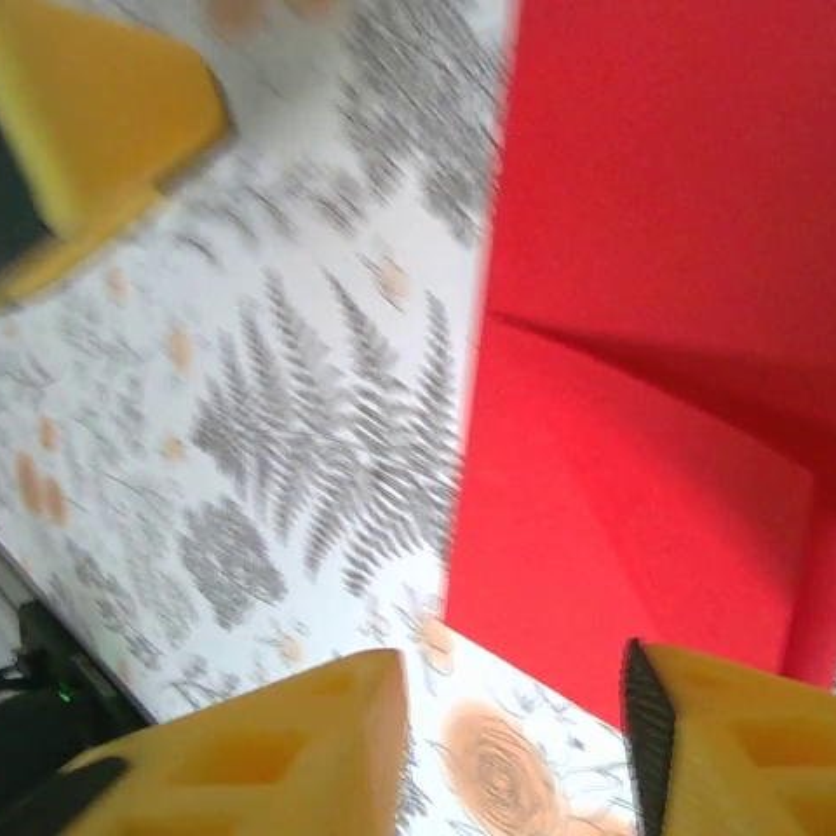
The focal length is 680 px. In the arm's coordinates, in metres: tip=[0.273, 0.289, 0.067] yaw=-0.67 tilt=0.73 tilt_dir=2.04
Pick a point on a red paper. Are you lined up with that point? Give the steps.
Red paper: pixel (734, 262)
Going straight down, the gripper lands at: (700, 553)
Error right in the image ≈ 0.005 m
Error up in the image ≈ 0.058 m
Image right, in the arm's axes = (cos(yaw), sin(yaw)) = (cos(-0.67), sin(-0.67)) = (0.784, -0.621)
Image up, in the arm's axes = (-sin(yaw), cos(yaw)) = (0.621, 0.784)
Move = error right * image right + error up * image up = 0.005 * (0.784, -0.621) + 0.058 * (0.621, 0.784) = (0.040, 0.042) m
Target = tip + move = (0.273, 0.289) + (0.040, 0.042) = (0.313, 0.331) m
Distance to move = sqrt(0.040^2 + 0.042^2) = 0.058 m
Lined up (within 0.02 m)? 0.058 >= 0.02, so no
